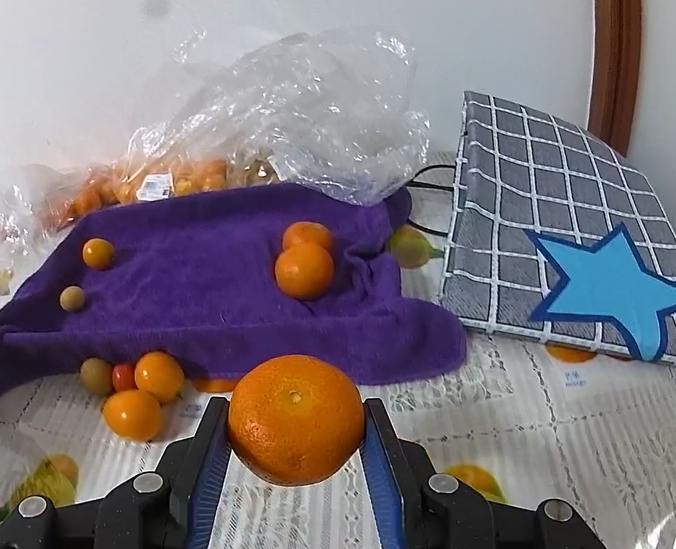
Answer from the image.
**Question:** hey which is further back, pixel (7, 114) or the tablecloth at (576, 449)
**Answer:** pixel (7, 114)

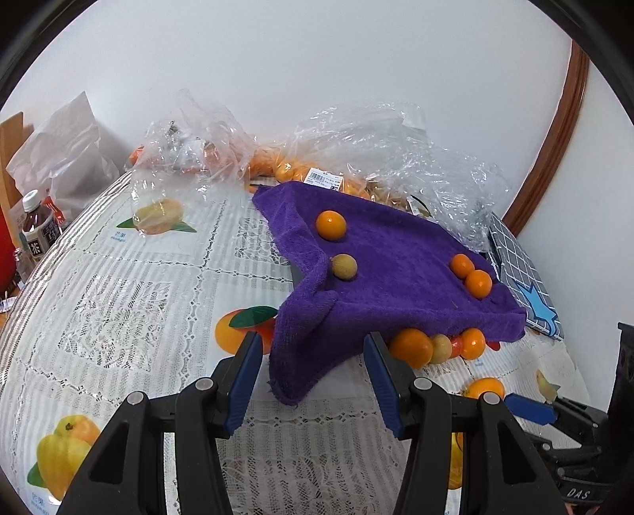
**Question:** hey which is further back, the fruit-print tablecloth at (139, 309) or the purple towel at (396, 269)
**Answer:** purple towel

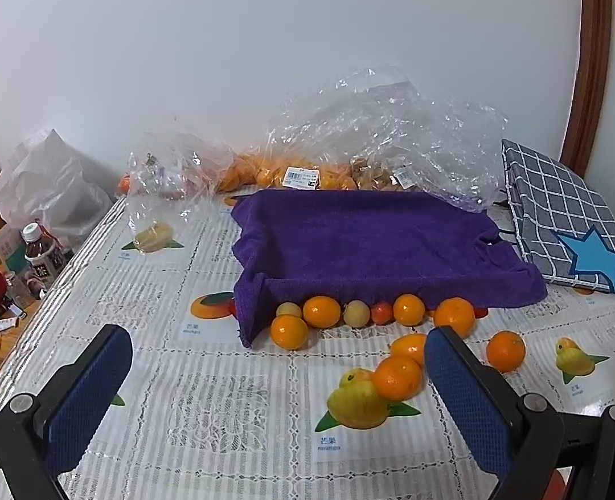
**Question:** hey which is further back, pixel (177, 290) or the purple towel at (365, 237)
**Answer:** purple towel at (365, 237)

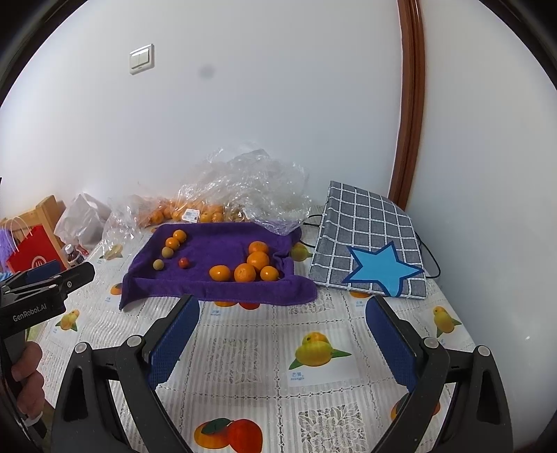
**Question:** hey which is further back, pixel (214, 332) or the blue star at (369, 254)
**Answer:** blue star at (369, 254)

